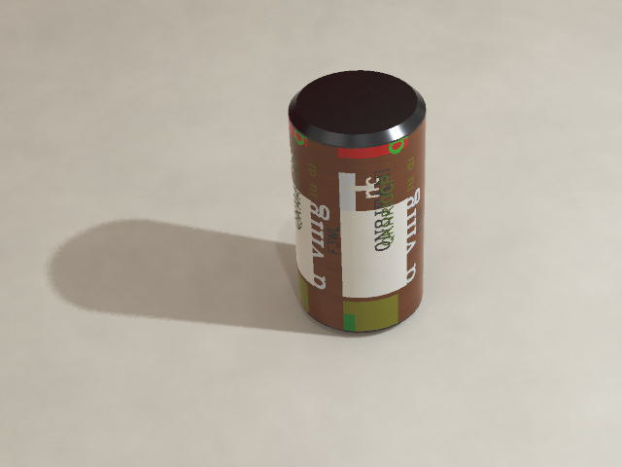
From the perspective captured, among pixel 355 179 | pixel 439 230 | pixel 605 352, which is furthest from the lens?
pixel 439 230

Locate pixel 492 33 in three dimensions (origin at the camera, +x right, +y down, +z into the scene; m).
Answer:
(0.128, -0.141, 0.905)

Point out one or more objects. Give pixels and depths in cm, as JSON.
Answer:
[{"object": "can", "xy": [359, 198], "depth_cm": 60.4}]

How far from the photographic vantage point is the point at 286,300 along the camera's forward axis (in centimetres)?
68.5

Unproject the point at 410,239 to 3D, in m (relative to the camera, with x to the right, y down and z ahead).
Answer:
(0.049, 0.003, 0.633)

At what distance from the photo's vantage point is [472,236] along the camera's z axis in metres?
0.721

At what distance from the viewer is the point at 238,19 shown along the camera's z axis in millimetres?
936

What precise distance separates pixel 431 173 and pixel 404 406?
0.196m

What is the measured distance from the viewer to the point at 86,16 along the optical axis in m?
0.951

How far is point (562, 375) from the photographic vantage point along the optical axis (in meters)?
0.631

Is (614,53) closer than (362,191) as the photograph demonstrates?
No

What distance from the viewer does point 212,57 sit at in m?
0.894

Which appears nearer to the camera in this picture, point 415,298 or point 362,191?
point 362,191

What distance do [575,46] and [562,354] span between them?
1.031 feet

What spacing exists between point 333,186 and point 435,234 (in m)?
0.137

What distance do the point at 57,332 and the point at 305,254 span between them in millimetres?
139

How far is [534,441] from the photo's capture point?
23.51 inches

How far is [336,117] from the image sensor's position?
0.599 meters
